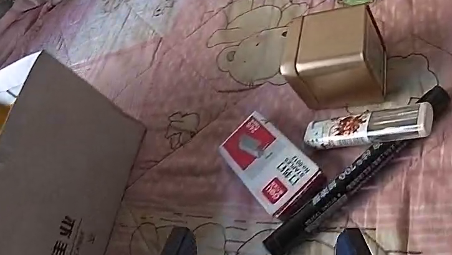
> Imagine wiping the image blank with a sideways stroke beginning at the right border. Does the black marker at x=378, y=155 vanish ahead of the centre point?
Yes.
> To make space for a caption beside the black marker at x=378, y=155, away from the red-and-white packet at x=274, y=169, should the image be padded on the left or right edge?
Right.
